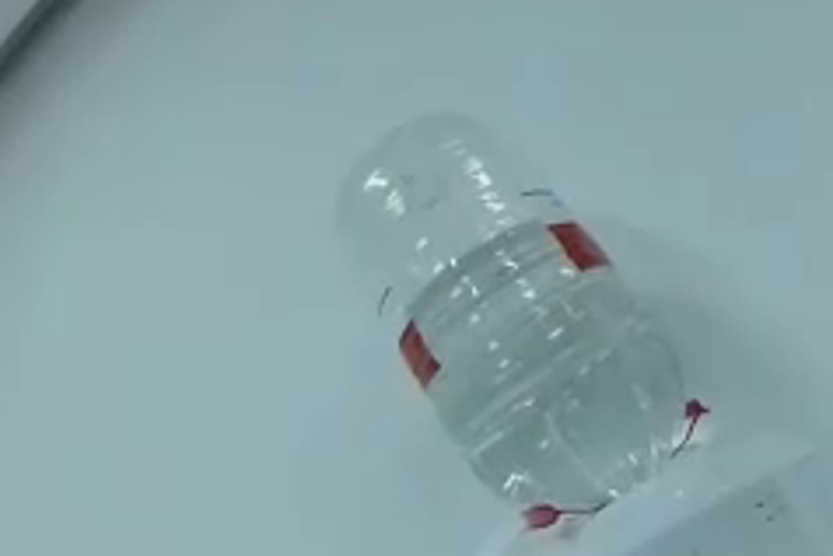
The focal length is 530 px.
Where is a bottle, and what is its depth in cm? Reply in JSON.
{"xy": [544, 372], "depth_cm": 46.9}
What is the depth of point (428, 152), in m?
0.538
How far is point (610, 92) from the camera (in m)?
0.770
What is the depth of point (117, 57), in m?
1.119
